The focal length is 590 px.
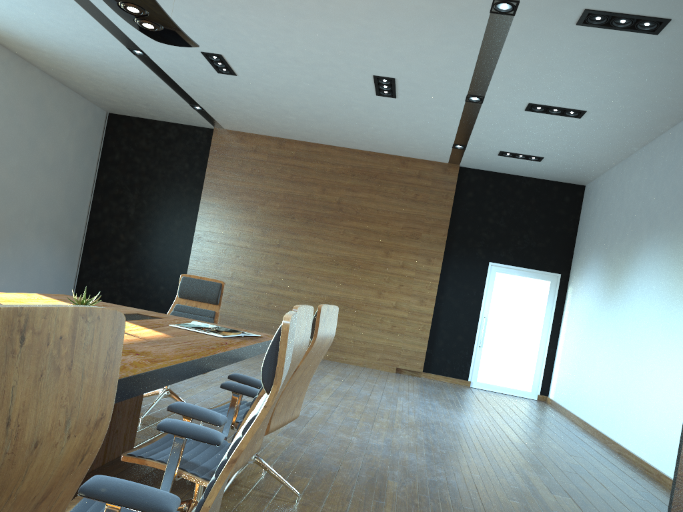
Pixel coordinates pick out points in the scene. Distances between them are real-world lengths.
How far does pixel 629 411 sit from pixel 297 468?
14.1ft

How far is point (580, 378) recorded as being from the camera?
8387mm

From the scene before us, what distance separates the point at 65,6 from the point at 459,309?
23.4 feet

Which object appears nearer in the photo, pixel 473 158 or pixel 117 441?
pixel 117 441

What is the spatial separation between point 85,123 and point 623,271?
8974 millimetres

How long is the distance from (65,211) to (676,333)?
30.9ft

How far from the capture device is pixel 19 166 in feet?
29.3

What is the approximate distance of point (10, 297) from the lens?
3.72 m

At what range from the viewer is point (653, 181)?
6961mm

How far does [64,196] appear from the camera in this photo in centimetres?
1016

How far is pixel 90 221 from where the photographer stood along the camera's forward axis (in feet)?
36.0

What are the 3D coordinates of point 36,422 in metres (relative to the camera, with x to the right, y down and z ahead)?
(-0.38, 0.17, 0.73)

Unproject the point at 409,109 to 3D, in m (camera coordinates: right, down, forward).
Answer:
(0.89, -2.27, 7.70)

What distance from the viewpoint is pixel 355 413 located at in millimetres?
6107

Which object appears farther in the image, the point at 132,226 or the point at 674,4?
the point at 132,226

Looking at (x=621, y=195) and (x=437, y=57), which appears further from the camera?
(x=621, y=195)

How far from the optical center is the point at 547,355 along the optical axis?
32.7 feet

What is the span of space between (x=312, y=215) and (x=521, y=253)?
3.65m

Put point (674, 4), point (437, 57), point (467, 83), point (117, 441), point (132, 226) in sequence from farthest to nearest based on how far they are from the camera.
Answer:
point (132, 226) > point (467, 83) > point (437, 57) > point (674, 4) > point (117, 441)

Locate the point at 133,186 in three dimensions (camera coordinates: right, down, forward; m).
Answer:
(-3.83, -1.79, 10.89)

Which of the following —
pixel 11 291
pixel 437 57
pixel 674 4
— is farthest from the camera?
pixel 11 291

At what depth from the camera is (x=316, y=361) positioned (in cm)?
344

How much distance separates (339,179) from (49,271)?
5222mm
